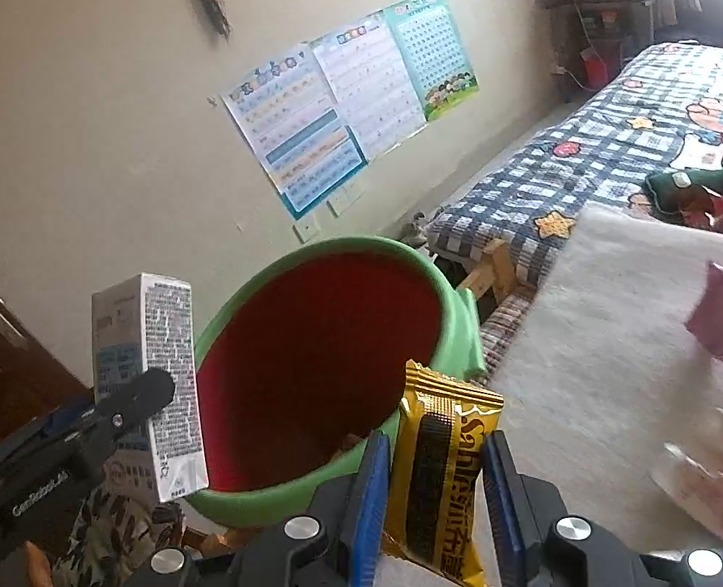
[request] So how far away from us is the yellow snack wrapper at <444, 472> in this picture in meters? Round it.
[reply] 0.11
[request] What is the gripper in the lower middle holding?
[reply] It is holding a shiny gold snack packet with dark printing.
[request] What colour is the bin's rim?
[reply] The bin's rim is green.
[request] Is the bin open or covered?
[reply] Open
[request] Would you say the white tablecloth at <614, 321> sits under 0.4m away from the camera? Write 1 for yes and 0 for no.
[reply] 1
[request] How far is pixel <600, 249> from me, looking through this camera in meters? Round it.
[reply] 0.31
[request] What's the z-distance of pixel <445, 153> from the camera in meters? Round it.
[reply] 2.02
